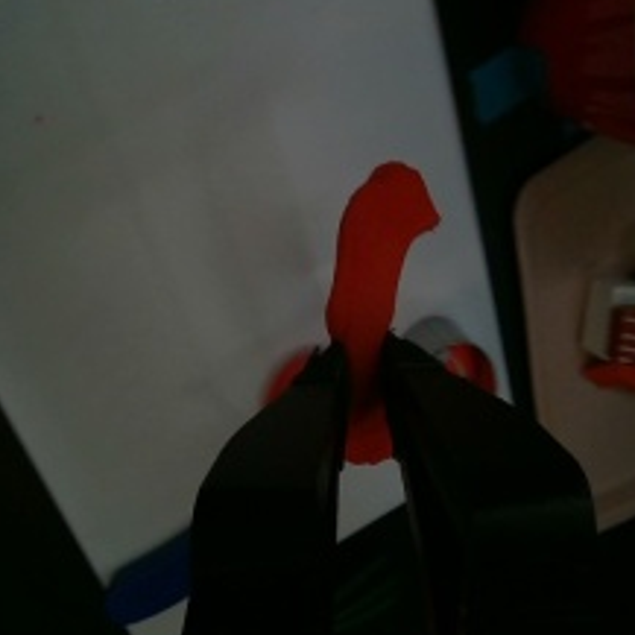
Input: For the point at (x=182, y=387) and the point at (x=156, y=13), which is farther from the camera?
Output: I'd go with the point at (x=182, y=387).
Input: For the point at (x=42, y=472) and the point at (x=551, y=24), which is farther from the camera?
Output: I'd go with the point at (x=42, y=472).
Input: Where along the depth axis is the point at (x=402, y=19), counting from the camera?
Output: 23.9 centimetres or so.
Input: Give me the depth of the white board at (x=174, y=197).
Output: The depth is 23.9 centimetres.
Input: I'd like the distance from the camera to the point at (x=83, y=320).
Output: Maybe 24.5 centimetres.
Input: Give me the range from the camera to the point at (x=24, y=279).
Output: I'd say 23.6 centimetres.
